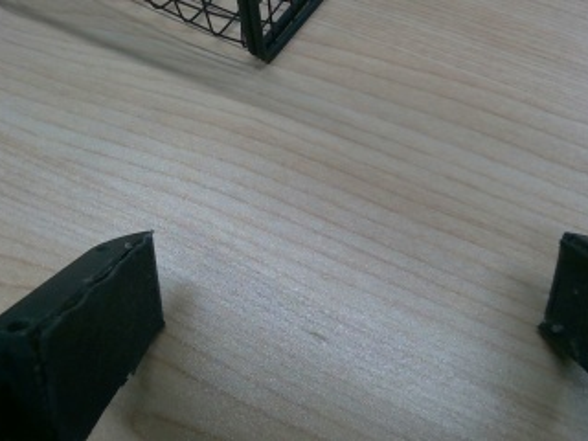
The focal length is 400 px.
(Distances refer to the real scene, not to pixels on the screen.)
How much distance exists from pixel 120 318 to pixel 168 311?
4.4 cm

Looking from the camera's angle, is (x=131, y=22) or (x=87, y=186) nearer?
(x=87, y=186)

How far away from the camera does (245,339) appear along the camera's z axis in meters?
0.120

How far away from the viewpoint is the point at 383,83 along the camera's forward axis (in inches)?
6.29

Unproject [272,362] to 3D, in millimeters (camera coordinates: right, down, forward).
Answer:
(-6, 41, 116)

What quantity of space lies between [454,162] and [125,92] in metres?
0.131

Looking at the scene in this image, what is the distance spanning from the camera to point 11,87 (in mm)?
168

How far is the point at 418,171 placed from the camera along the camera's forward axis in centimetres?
14.1

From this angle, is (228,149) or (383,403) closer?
(383,403)

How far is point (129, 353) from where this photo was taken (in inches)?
3.16

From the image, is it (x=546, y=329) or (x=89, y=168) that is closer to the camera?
(x=546, y=329)

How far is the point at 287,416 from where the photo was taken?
0.360 ft

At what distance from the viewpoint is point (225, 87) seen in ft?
0.535

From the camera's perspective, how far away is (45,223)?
14.0 cm

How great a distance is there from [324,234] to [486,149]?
6.9 cm

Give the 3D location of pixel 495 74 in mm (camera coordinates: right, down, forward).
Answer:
(83, -60, 159)

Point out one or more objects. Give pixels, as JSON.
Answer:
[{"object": "black wire basket", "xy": [263, 28]}]

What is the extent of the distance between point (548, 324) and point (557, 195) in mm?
59
